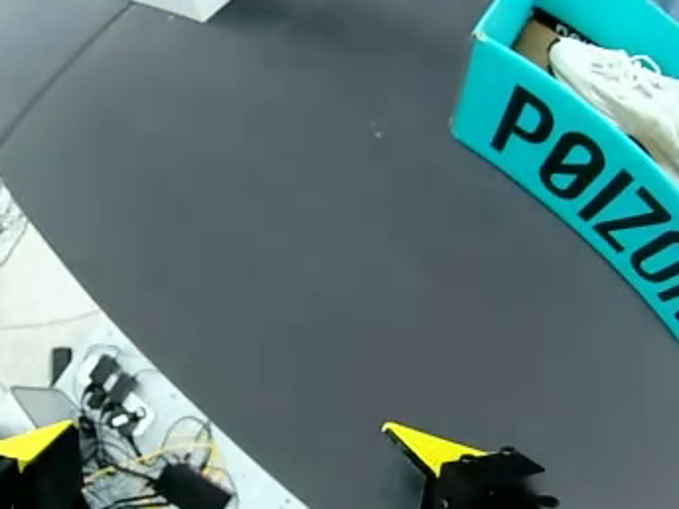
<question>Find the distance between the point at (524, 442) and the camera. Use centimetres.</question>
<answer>36.2</answer>
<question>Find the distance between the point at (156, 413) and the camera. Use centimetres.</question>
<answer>99.0</answer>
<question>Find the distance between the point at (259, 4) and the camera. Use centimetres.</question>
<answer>54.6</answer>
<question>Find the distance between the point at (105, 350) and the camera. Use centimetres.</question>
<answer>104.8</answer>
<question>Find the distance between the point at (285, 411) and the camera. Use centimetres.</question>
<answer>38.2</answer>
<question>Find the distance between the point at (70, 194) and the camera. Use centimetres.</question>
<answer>46.9</answer>
